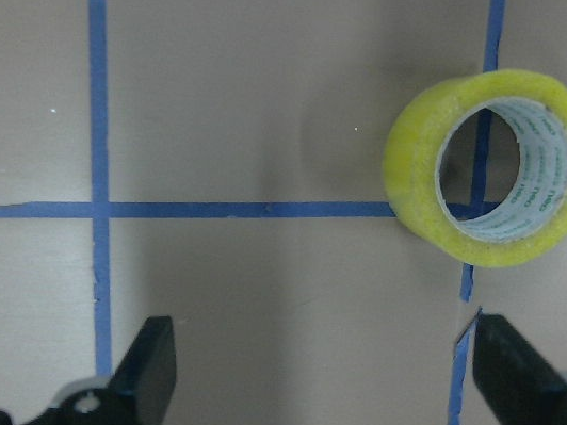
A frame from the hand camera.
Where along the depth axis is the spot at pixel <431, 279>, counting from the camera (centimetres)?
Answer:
33.6 cm.
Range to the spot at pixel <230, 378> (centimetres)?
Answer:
33.1 cm.
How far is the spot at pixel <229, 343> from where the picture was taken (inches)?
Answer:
12.9 in.
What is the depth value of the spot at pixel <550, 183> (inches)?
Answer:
11.7 in.
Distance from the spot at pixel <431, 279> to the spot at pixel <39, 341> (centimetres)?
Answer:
25.5 cm.
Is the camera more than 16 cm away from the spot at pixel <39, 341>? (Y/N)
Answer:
Y.
